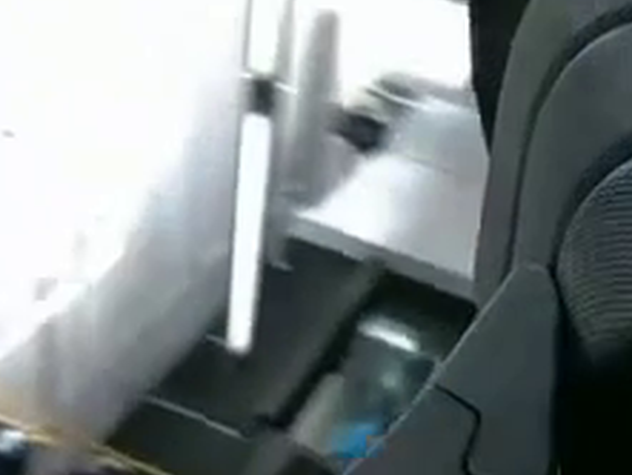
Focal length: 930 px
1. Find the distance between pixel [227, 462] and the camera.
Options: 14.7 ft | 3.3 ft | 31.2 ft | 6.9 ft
14.7 ft
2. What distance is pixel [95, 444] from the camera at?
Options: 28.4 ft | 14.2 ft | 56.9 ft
14.2 ft
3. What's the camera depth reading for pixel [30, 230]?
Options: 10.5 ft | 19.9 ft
10.5 ft
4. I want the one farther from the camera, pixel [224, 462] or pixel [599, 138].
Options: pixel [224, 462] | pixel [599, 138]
pixel [224, 462]
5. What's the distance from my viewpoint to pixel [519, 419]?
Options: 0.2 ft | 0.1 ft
0.2 ft
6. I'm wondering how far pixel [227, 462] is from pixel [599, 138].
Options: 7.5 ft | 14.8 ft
14.8 ft
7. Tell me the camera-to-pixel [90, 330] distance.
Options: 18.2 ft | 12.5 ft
12.5 ft
